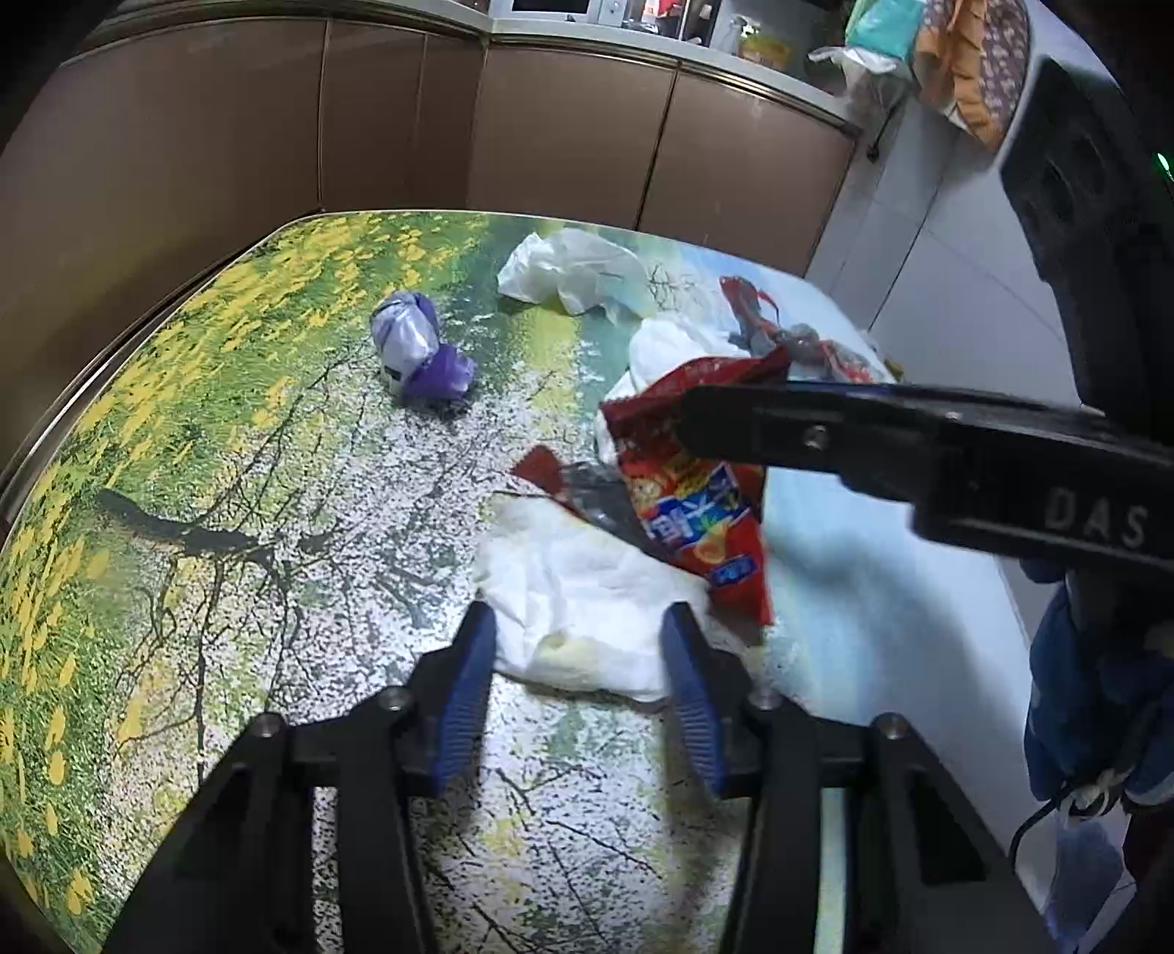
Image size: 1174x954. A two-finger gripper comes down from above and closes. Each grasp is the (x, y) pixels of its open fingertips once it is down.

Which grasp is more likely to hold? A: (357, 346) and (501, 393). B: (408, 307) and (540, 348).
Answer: A

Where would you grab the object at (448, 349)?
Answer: [[365, 389], [467, 348]]

